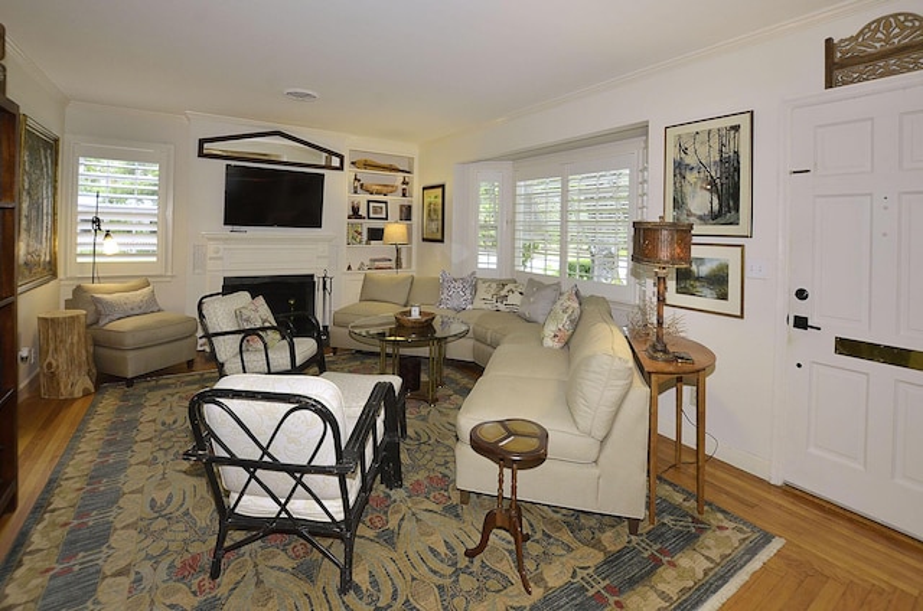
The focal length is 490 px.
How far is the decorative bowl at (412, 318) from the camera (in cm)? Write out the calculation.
Endpoints: (394, 320), (435, 314)
Real size ≈ 37.7 cm
Size in the image = √((435 - 394)² + (320 - 314)²) = 41 px
Depth = focal length · real size / size in the image = 490 · 37.7 / 41 = 450.6 cm
